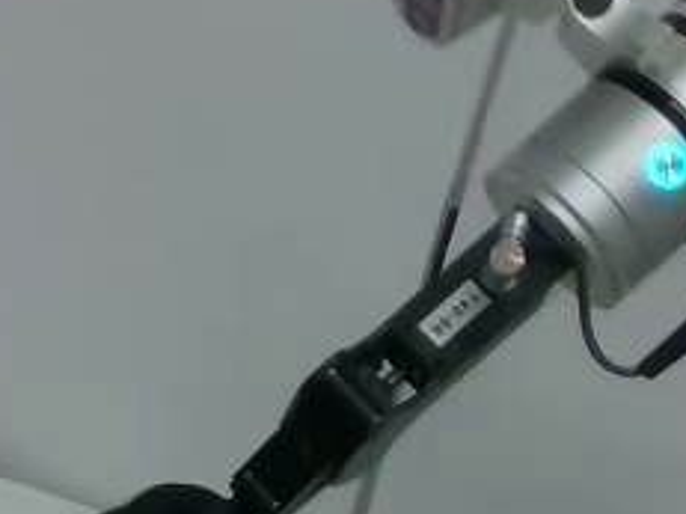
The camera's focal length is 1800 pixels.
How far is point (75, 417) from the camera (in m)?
0.948
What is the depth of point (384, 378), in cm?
56.2
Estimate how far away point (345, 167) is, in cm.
88.2
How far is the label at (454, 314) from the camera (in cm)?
55.8
